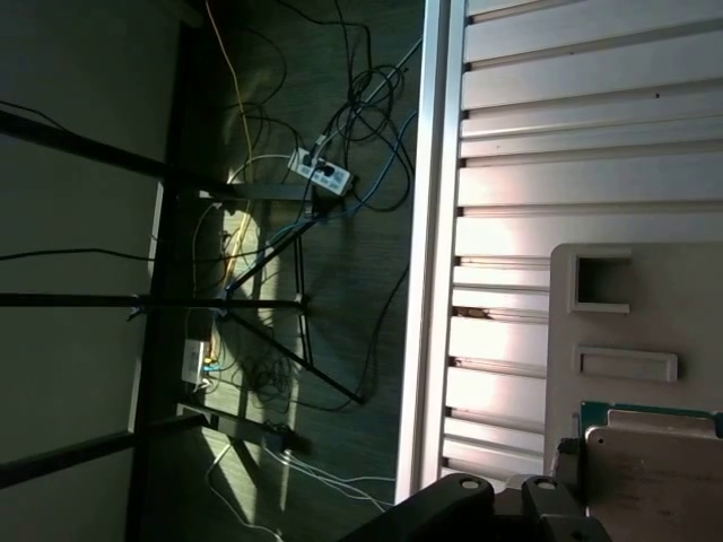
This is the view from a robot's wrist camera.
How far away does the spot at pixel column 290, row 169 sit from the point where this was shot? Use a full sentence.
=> Looking through the camera, the spot at pixel column 290, row 169 is about 1.28 meters away.
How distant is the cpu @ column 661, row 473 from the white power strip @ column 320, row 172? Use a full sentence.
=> In the real scene, the white power strip @ column 320, row 172 and the cpu @ column 661, row 473 are separated by 1.17 meters, point to point.
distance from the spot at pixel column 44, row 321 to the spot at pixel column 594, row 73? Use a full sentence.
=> The Euclidean distance from the spot at pixel column 44, row 321 to the spot at pixel column 594, row 73 measures 1.37 meters.
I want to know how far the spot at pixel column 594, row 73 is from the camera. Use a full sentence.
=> From the viewpoint of this photo, the spot at pixel column 594, row 73 is 0.32 meters away.
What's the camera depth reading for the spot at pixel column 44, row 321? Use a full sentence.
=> Looking through the camera, the spot at pixel column 44, row 321 is about 1.20 meters away.
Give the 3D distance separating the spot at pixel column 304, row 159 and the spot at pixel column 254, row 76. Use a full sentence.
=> In the real scene, the spot at pixel column 304, row 159 and the spot at pixel column 254, row 76 are separated by 0.34 meters, point to point.
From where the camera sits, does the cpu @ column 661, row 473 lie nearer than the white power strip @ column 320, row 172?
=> yes
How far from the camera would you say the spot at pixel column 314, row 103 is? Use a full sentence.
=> The spot at pixel column 314, row 103 has a depth from the camera of 1.27 meters.
